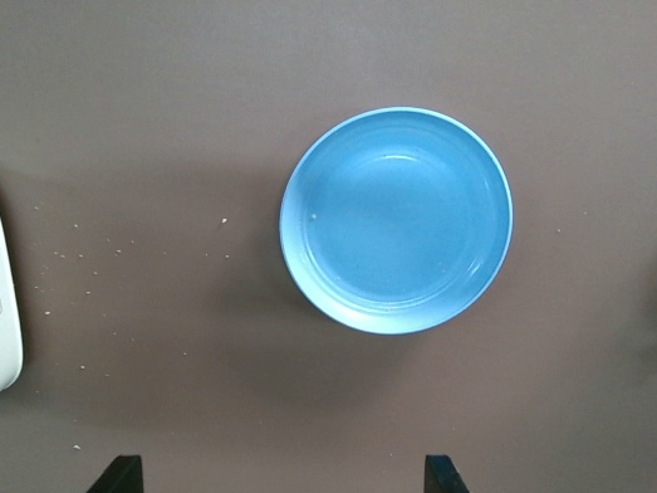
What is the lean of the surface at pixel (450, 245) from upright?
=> 83 deg.
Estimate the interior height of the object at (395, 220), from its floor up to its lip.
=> 0.019 meters.
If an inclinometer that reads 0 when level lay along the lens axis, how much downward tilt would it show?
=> 74 deg.
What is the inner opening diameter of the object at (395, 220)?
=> 0.187 meters.
